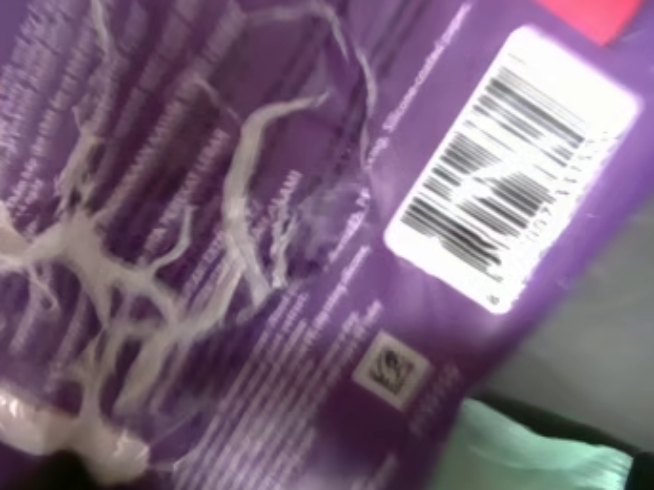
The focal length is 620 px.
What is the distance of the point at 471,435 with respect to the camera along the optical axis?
0.134m

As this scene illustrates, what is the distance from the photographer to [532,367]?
0.138 metres

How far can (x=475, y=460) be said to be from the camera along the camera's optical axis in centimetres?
13.2

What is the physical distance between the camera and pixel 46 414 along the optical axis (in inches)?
3.60

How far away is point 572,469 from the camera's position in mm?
132

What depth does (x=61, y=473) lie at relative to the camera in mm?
85

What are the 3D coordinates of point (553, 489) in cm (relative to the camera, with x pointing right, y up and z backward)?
(4.9, -5.3, -13.1)

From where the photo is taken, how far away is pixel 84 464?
91 millimetres

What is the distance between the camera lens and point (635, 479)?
0.088m

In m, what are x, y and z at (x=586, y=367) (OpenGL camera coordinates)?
(0.058, -0.027, -0.136)

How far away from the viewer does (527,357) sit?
0.452ft
